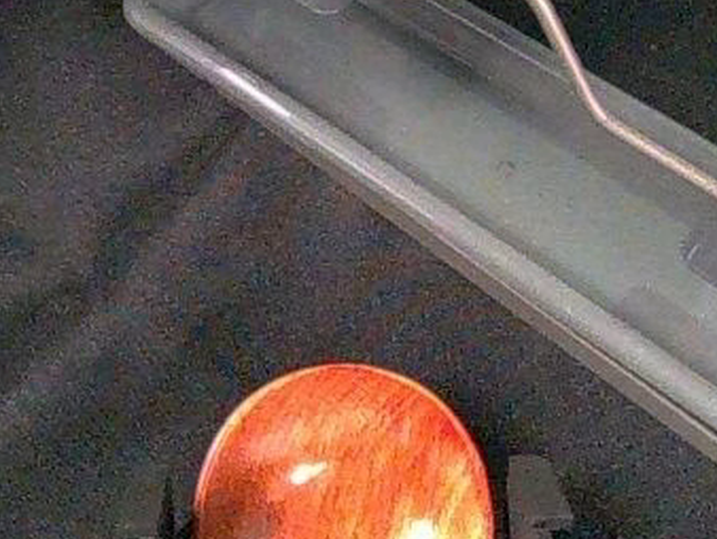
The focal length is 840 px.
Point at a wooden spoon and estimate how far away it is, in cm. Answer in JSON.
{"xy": [342, 495], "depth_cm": 16.6}
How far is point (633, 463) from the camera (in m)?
0.190
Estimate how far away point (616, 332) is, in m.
0.189
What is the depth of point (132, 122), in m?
0.238
